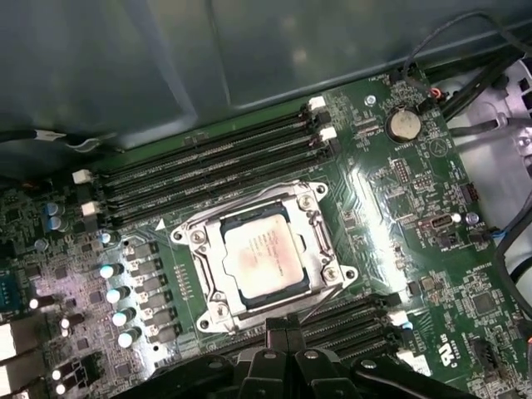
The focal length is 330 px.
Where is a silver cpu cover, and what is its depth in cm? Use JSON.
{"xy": [263, 253], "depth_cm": 19.7}
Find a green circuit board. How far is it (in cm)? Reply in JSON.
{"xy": [391, 187], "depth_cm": 21.3}
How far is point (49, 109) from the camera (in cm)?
15.1
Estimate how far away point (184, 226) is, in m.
0.20
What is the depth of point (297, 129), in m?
0.21
